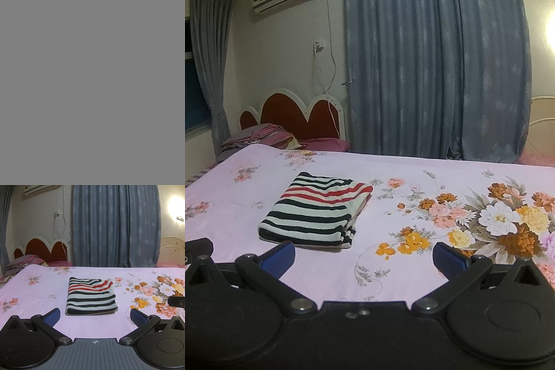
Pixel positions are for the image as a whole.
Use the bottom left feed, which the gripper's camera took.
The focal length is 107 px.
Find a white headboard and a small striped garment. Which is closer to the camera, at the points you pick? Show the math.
White headboard: pixel (178, 251), depth ≈ 171.9 cm
Small striped garment: pixel (91, 297), depth ≈ 47.5 cm
Depths: 47.5 < 171.9
Closer to the camera: small striped garment
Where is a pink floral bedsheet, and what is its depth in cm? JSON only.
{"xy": [31, 298], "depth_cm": 49.8}
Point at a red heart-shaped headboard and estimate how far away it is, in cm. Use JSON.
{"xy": [44, 249], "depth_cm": 184.0}
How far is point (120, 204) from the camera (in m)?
1.402
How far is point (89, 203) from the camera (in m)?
1.444
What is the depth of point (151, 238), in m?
1.644
